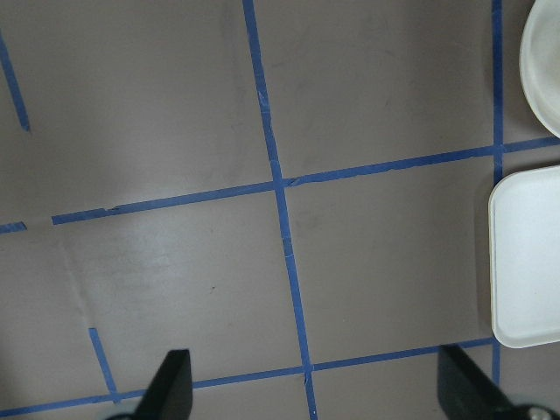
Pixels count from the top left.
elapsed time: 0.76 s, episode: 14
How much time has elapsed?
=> 0.76 s
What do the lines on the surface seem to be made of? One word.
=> Tape
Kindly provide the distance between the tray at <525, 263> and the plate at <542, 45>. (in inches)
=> 9.4
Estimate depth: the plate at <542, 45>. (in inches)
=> 15.7
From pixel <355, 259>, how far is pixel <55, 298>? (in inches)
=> 13.8
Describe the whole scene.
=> A flat grey-brown surface is marked with a grid of blue lines, some of them broken. On the right are a white, rounded-corner square dish and, above it, part of a white round dish. Two dark gripper fingers show at the bottom edge.
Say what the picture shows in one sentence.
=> The picture shows a mostly bare surface with a blue line grid, two white dishes at the right edge and dark gripper fingers at the bottom.
